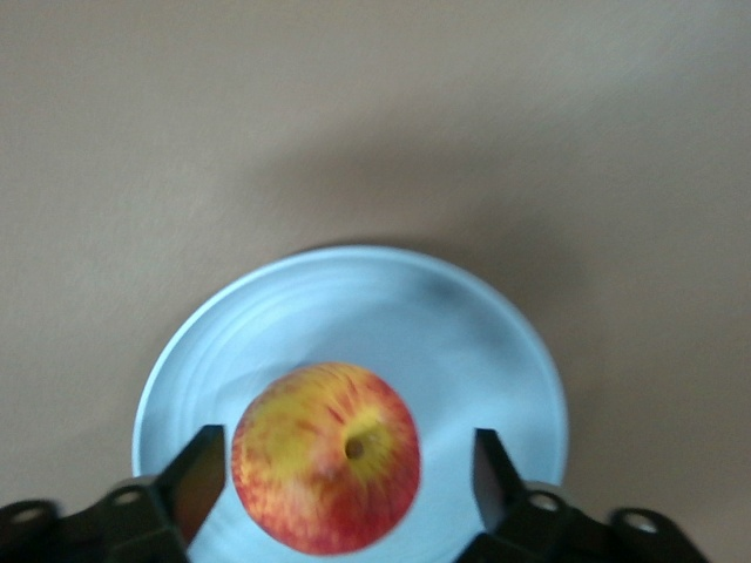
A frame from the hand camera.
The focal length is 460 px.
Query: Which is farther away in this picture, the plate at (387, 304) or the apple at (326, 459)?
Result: The plate
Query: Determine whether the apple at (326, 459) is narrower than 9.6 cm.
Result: Yes
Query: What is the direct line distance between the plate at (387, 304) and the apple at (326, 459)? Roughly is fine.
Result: About 10 cm
